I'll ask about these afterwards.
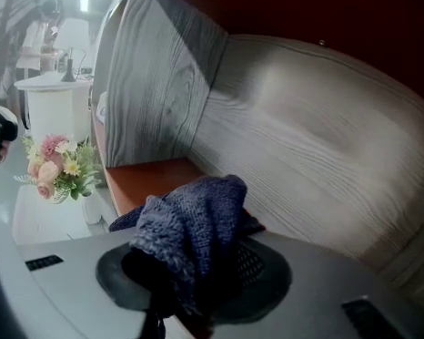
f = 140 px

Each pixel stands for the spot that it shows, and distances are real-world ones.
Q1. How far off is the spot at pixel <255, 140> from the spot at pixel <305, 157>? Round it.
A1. 2 inches or so.

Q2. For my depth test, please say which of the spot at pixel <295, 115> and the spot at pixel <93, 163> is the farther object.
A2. The spot at pixel <93, 163>, it's more distant.

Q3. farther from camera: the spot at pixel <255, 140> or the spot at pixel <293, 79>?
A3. the spot at pixel <255, 140>

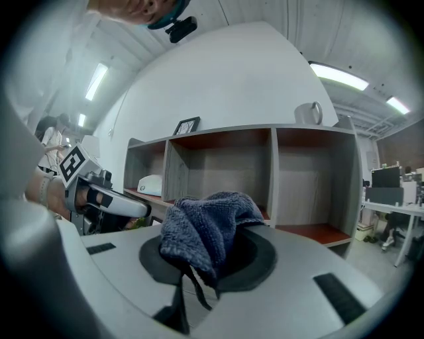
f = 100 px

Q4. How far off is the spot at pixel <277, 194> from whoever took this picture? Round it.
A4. It's about 7 inches away.

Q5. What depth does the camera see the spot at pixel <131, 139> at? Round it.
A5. Close to 18 inches.

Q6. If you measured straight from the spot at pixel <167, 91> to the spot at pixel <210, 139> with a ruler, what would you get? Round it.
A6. Close to 25 inches.

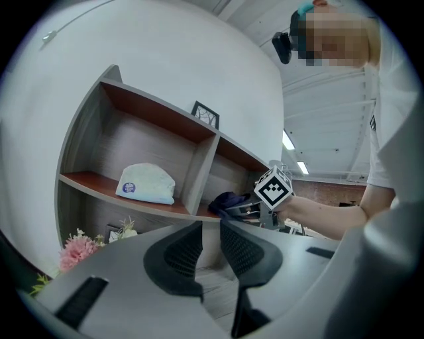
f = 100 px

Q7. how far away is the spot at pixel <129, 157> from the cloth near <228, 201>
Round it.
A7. Best guess: 13 inches.

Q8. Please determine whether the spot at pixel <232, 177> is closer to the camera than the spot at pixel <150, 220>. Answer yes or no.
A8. No.

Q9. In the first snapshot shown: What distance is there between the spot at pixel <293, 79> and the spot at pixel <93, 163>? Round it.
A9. Roughly 15 inches in a straight line.

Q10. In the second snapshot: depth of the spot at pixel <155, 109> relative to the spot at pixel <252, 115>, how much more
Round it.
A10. 10 inches behind.

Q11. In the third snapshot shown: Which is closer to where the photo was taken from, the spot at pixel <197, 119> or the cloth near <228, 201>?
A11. The spot at pixel <197, 119> sits closer.

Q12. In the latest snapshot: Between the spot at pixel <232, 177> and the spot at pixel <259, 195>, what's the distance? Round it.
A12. It comes to 9 inches.

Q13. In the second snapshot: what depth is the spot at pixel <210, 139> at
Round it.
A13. Estimated at 12 inches.

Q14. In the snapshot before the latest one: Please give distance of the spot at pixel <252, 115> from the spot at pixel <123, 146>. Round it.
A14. It comes to 41 inches.

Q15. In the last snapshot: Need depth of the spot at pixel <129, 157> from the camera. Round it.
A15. Depth: 10 inches.

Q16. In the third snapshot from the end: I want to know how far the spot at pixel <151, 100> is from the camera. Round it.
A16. Around 5 inches.

